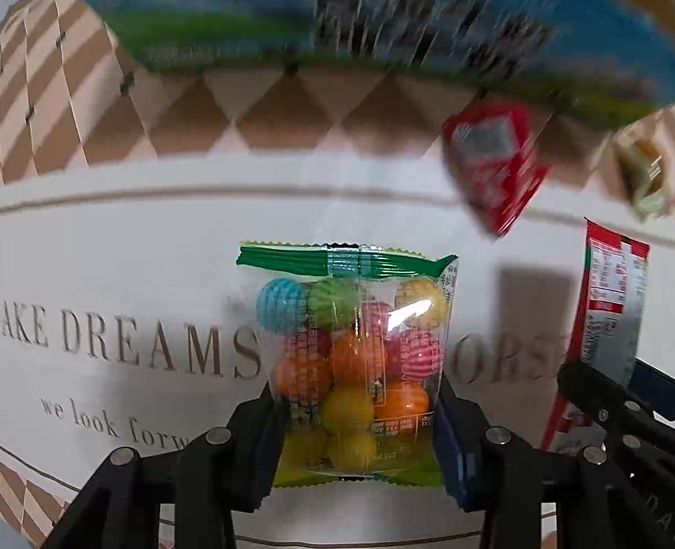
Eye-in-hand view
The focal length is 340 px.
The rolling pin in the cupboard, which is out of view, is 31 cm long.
Input: Can you tell how far point (392,541) is from the camera? No need to be exact. Write numbers in words.
Output: Seventeen centimetres.
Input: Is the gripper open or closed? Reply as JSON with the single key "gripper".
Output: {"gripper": "open"}
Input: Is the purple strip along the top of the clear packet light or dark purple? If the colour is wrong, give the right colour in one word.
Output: Green
Input: distance from camera to point (245,384)? No need to be exact. Write numbers in words.
Output: Seventeen centimetres.
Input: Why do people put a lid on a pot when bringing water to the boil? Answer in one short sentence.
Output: The lid keeps heat in, so the water boils sooner.
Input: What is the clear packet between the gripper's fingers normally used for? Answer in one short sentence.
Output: It is used to hold and protect the small colourful balls inside it.
Input: Is the gap between the camera and point (189,265) smaller than 38 centimetres?
Output: Yes.
Input: Measured from the camera, is the desk @ (106,250) farther than point (208,25)?
Output: Yes.
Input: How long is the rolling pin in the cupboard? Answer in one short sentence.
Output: The rolling pin is 31 cm long.
